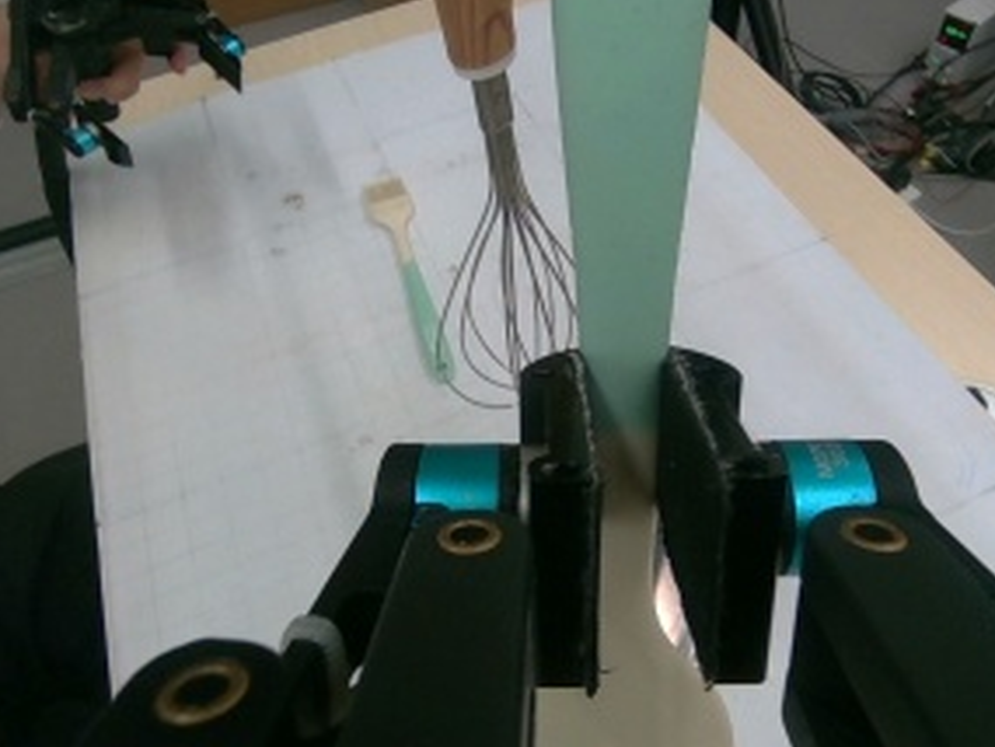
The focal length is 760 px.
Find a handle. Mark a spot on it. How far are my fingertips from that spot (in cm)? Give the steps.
Where the fingertips would meet: pixel (604, 430), depth ≈ 11.2 cm
Handle: pixel (490, 36), depth ≈ 19.3 cm
Forward = object depth - fingertip depth = 19.3 - 11.2 = 8.1 cm
Right of the fingertips ≈ -2.3 cm
Down from the fingertips ≈ -9.6 cm
Straight-line distance = sqrt(forward^2 + right^2 + down^2) = sqrt(8.1^2 + (-2.3)^2 + (-9.6)^2) = 12.8 cm
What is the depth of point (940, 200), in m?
1.428
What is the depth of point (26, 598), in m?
0.564
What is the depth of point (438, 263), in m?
0.543
